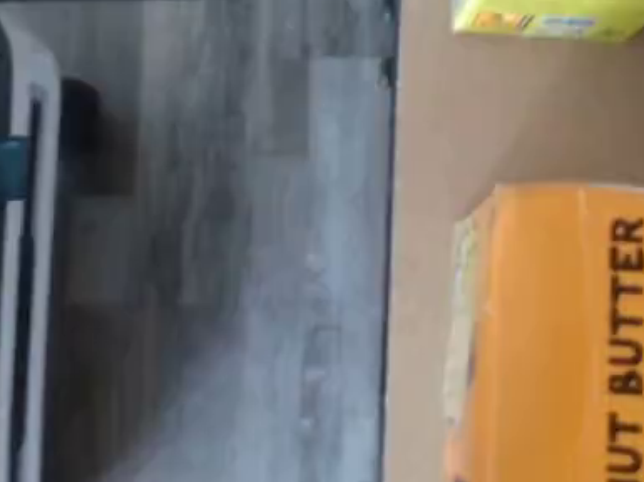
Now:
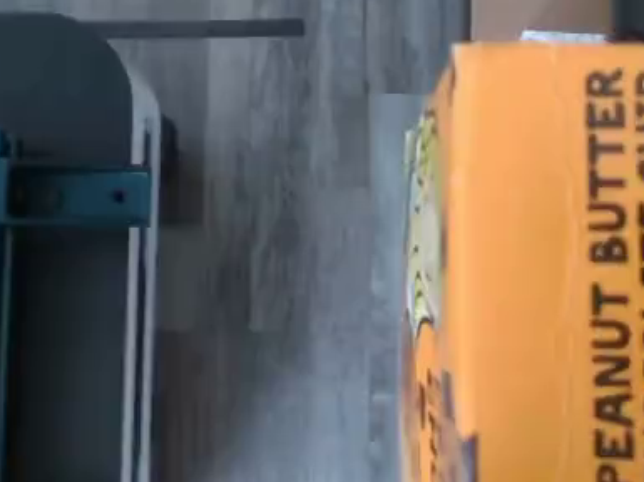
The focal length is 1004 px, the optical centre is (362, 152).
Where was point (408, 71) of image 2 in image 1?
[350, 32]
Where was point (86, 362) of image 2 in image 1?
out of view
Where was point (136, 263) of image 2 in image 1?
[13, 239]
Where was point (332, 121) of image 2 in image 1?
[270, 87]
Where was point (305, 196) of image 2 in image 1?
[241, 166]
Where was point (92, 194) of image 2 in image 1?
out of view
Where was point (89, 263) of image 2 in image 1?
out of view
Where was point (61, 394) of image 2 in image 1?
out of view
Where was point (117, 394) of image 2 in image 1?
out of view
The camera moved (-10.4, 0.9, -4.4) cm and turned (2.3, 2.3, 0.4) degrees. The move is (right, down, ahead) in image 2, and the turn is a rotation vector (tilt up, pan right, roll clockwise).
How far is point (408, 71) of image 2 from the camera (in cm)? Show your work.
Match in image 1: (350, 32)
Lens distortion: small
Corrected for the turn = (350, 32) rotated by (-2.3, -2.3, -0.4) degrees = (309, 73)
Disparity in x = 309 − 408 = -99 px
Pixels from centre = 309 − 362 = -53 px
Depth = (focal length × move right − pixels from centre × move ahead) / disparity = (1004 × (-10.4) − (-53) × (-4.4)) / (-99) = (-10441.6 − 233.2) / (-99) = -10674.8 / (-99) = 107.8 cm
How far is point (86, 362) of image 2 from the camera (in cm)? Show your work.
Match in image 1: out of view, so can't triangulate
Estimated depth ≈ 70.7 cm
